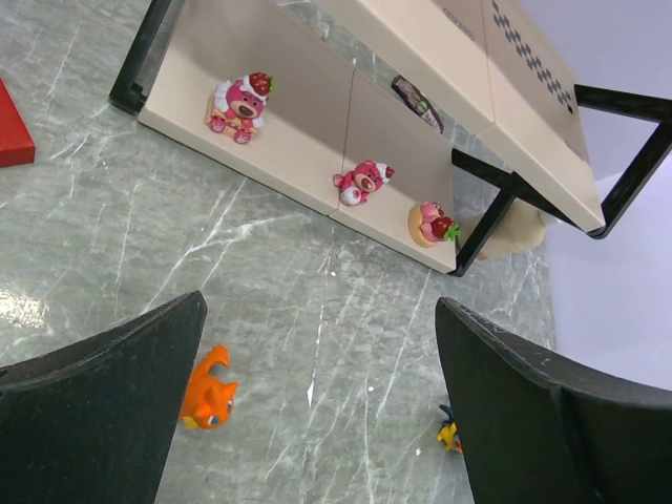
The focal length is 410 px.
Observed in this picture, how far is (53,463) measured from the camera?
0.071 meters

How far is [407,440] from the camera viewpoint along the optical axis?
0.499 meters

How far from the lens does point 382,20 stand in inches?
10.66

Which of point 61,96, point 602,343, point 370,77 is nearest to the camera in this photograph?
point 61,96

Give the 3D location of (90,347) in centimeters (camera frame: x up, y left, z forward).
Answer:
(-2.1, 5.6, 9.3)

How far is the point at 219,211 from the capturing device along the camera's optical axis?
418 millimetres

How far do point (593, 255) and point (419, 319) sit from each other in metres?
0.552

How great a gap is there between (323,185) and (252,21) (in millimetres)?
214

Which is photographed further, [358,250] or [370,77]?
[370,77]

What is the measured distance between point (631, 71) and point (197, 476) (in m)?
0.877

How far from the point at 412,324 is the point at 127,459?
0.492m

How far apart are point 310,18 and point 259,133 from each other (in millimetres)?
265

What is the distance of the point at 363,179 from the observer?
469mm

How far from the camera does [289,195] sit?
0.471 m

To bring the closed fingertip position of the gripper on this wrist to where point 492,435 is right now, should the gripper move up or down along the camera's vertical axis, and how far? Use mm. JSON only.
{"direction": "down", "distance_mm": 24}

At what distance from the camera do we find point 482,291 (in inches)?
27.52

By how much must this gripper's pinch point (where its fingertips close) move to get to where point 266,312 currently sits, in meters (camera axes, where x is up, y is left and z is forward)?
(-0.041, 0.064, 0.272)

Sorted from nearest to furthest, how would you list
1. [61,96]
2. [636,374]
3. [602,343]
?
[61,96], [636,374], [602,343]

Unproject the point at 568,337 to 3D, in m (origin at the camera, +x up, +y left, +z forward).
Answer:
(-0.176, -0.497, 0.866)

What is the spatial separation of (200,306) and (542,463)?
11.7cm

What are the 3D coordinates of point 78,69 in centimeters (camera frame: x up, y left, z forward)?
(16.6, 23.0, 36.4)

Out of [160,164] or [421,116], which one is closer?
[160,164]

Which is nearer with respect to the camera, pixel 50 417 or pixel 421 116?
pixel 50 417

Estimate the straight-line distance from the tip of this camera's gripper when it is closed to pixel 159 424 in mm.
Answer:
63

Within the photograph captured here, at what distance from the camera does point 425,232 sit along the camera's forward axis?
1.804 ft

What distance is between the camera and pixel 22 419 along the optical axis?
6.4 centimetres

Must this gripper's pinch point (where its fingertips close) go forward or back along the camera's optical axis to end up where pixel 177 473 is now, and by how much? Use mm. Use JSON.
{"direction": "forward", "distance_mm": 181}
